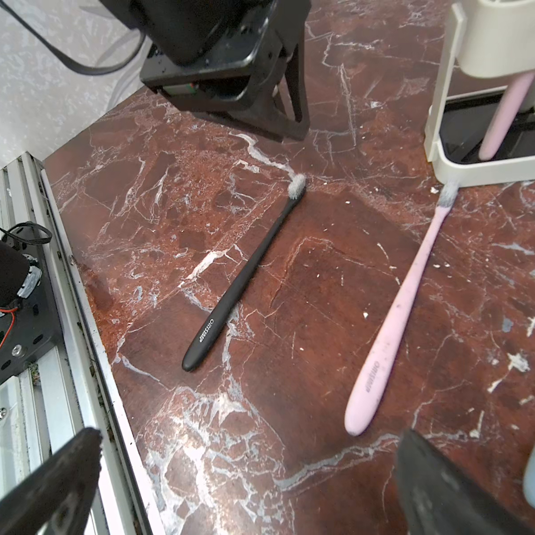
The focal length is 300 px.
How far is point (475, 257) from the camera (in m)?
0.204
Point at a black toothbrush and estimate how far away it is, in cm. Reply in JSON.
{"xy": [212, 327], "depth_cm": 23.4}
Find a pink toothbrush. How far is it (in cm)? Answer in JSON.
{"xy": [372, 377], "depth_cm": 17.9}
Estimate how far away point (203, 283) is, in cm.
26.5
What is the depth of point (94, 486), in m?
0.092
